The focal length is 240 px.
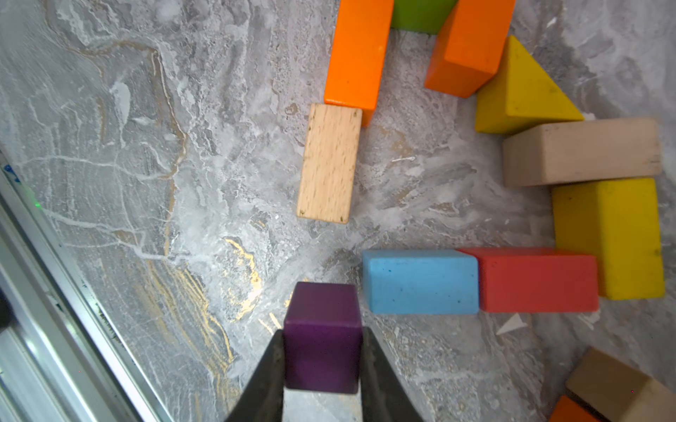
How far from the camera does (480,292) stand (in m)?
0.128

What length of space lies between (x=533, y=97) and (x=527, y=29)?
0.213 ft

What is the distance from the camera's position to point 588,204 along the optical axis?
130 mm

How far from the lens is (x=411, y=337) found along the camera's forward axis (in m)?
0.153

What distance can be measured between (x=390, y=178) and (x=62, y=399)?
0.268 metres

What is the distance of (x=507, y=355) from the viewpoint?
0.494 feet

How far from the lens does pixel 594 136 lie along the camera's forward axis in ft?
0.403

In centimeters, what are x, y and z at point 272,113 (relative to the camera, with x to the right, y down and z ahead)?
(-3.5, -6.0, 15.9)

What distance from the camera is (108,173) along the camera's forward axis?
16.3 centimetres

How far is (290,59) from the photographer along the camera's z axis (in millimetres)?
159

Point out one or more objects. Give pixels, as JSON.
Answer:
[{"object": "purple cube", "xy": [321, 310]}]

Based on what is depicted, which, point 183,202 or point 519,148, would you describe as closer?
point 519,148

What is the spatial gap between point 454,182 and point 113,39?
25.0cm

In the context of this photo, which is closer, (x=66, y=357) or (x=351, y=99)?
(x=351, y=99)

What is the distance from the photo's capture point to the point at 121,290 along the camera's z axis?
0.161m

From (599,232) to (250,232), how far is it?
0.199 meters

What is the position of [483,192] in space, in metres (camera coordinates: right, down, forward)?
(0.103, -0.010, 0.153)
